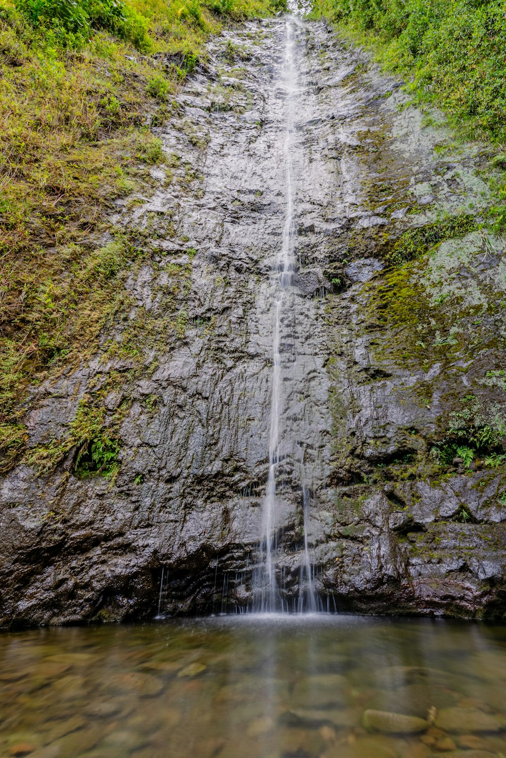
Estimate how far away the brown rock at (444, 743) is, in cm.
159.9
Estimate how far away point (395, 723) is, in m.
1.75
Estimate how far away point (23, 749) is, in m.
1.67
